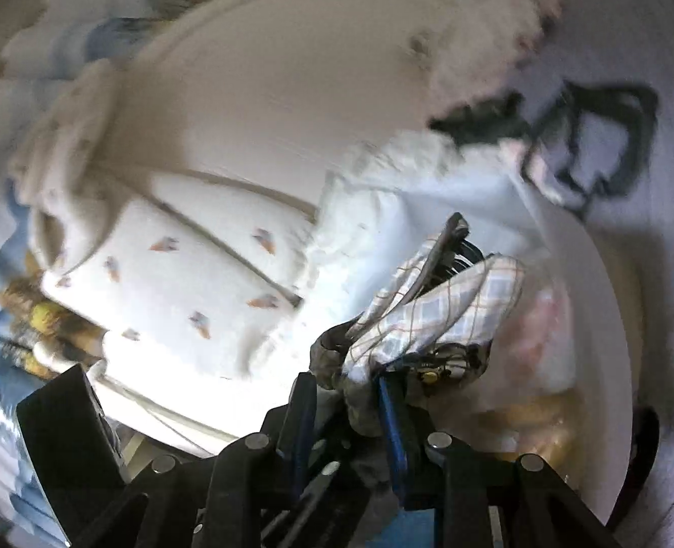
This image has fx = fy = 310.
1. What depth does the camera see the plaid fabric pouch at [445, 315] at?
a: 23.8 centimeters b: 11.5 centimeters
b
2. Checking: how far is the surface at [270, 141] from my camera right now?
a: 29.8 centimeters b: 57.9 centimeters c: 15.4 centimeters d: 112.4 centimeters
b
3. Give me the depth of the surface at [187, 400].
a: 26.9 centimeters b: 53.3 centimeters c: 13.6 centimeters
b
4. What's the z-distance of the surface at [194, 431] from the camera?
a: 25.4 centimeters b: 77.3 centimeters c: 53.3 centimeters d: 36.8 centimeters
c
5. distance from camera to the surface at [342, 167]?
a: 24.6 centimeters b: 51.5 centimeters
b
